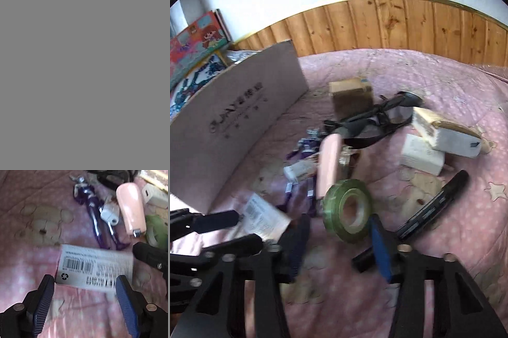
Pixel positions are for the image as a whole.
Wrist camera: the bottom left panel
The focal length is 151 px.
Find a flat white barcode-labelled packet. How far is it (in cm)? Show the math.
Pixel: (95, 269)
Opposite edges: (57, 264), (132, 273)
Apparent size = √((132 - 57)² + (273 - 264)²) = 76 px
Real size ≈ 6.7 cm
Distance from the camera = focal length × real size / apparent size = 151 × 6.7 / 76 = 13.3 cm
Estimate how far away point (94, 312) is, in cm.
12.6
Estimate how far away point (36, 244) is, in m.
0.143
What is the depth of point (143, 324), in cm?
6.5
